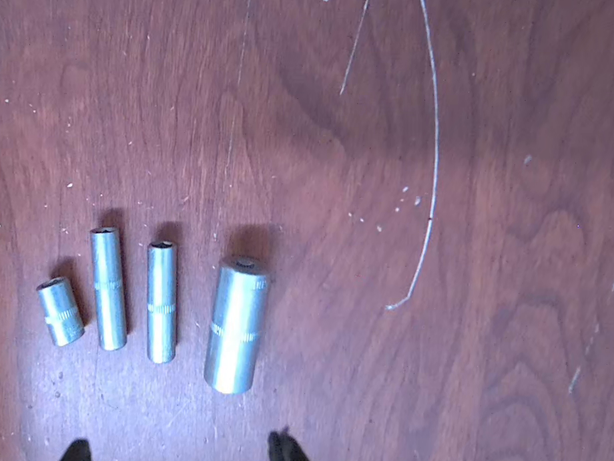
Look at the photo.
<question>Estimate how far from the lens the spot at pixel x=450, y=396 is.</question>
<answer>0.198 metres.</answer>
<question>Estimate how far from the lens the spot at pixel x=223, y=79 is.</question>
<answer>0.165 metres.</answer>
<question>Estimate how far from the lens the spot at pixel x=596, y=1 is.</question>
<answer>0.174 metres.</answer>
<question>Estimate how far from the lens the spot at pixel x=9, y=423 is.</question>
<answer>0.183 metres.</answer>
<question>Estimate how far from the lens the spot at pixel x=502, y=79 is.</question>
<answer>0.176 metres.</answer>
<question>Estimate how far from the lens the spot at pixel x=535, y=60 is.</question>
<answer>0.176 metres.</answer>
